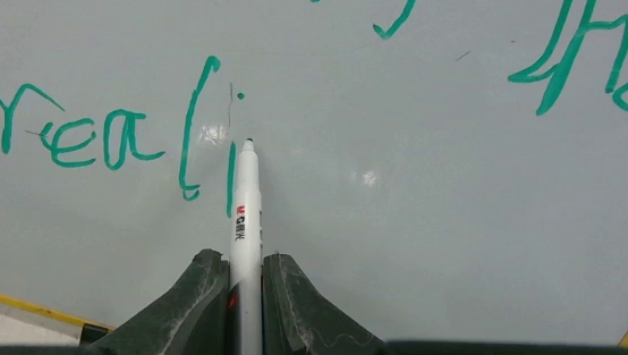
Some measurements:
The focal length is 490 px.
Distance of the point at (576, 321) from camera < 0.4 m?
=> Yes
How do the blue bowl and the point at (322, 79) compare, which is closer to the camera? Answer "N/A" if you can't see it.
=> N/A
Is the point at (48, 217) less than 0.1 m from the camera?
=> No
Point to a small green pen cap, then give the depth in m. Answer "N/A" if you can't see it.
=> N/A
Point to a white marker. Answer "N/A" if you can't see it.
=> (243, 208)
